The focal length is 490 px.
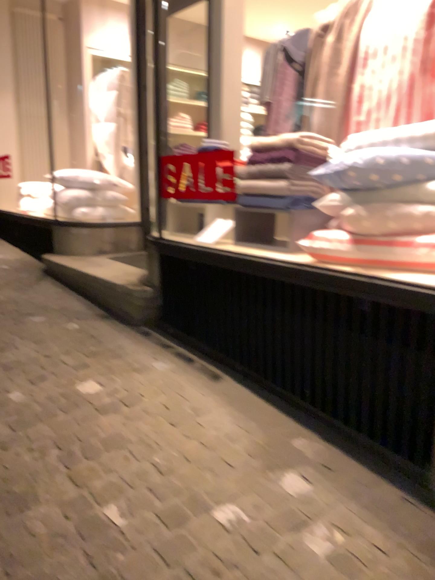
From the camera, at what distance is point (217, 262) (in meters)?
2.62

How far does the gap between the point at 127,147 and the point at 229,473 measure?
3.44 m

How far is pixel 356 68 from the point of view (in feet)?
8.38

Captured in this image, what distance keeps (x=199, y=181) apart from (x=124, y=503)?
1.66 metres

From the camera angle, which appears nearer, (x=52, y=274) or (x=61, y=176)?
(x=52, y=274)

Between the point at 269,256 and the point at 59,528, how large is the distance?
57.7 inches

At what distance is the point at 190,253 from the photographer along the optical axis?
2766mm

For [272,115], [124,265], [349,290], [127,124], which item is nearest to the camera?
[349,290]

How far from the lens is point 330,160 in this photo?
7.28ft

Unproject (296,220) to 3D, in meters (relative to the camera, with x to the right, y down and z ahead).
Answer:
(0.41, -0.33, 2.49)

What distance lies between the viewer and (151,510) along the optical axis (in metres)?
1.55

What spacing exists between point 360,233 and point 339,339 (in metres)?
0.47

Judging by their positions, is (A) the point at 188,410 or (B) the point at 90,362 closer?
(A) the point at 188,410

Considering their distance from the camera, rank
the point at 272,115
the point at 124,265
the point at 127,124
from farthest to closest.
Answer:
1. the point at 127,124
2. the point at 124,265
3. the point at 272,115

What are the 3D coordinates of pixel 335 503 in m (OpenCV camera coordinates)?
(0.40, 0.74, 1.63)

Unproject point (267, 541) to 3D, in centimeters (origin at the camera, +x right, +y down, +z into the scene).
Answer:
(15, 77, 145)

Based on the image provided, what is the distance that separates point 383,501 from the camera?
5.45 ft

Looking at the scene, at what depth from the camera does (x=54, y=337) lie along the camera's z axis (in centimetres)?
288

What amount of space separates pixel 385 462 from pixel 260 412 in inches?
21.4

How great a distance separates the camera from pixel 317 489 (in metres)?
1.69

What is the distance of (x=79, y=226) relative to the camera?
4.26 meters

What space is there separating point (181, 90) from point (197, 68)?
0.24 m

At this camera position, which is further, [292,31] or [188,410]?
[292,31]
